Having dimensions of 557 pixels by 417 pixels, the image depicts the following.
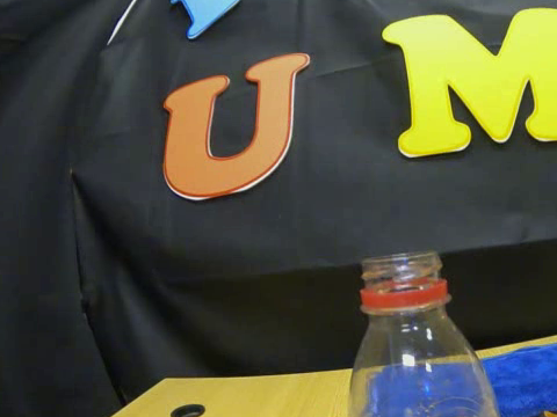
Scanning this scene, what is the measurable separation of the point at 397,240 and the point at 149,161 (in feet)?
1.65

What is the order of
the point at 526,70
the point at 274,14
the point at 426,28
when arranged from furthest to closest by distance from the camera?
1. the point at 274,14
2. the point at 426,28
3. the point at 526,70

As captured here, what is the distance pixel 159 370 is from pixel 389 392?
69.7 cm

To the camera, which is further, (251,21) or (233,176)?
(251,21)

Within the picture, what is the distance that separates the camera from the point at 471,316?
457mm

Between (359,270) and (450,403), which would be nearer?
(450,403)

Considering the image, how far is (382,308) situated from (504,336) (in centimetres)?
48.3

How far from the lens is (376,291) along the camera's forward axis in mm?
110

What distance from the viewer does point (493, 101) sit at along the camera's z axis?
1.535 ft

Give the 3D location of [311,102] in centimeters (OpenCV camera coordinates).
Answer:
(4.1, -20.0, 60.0)

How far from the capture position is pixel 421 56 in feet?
1.73

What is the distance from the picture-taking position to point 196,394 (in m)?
0.51

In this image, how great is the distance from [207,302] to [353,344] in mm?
264

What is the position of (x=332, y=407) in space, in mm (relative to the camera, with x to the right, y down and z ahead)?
(46, 269, 386)

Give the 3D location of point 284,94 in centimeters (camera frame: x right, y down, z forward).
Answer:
(-0.5, -22.4, 62.5)

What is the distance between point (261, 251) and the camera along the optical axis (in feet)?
1.90

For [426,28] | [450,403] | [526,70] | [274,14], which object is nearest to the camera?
[450,403]

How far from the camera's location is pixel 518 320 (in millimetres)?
433

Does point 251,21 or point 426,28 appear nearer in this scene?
point 426,28

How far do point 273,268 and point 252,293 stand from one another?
6.2 cm

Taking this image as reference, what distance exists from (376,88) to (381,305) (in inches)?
20.86

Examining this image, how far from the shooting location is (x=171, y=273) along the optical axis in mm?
644

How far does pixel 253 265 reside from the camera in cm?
58.0
